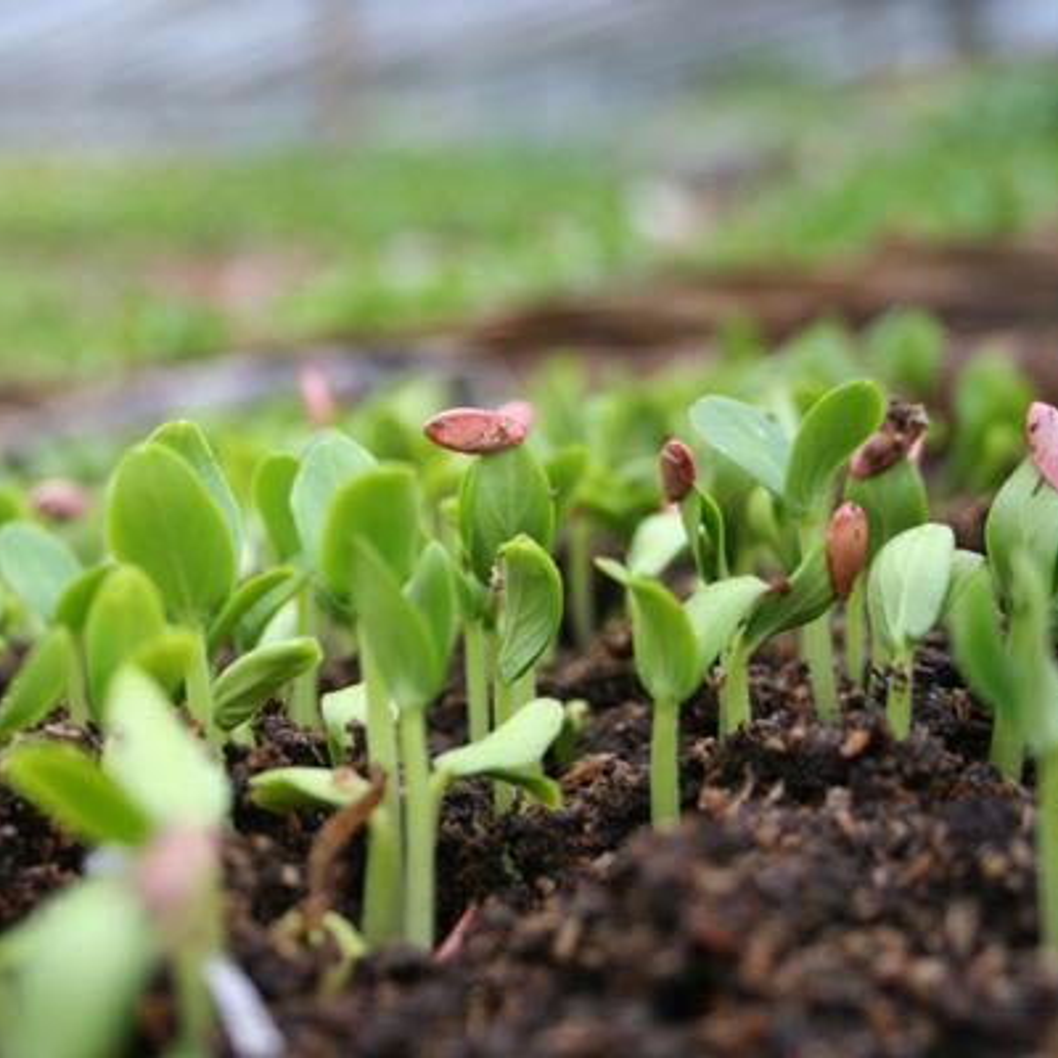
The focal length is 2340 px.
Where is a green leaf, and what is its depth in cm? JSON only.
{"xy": [173, 530], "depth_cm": 28.4}
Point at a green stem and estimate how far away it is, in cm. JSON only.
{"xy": [390, 802], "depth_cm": 28.1}
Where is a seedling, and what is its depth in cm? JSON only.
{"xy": [797, 482], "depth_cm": 30.6}
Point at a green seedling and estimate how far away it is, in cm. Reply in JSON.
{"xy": [1030, 718], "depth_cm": 24.3}
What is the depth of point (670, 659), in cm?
27.8
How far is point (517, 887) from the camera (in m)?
0.291
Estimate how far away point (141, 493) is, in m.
0.280
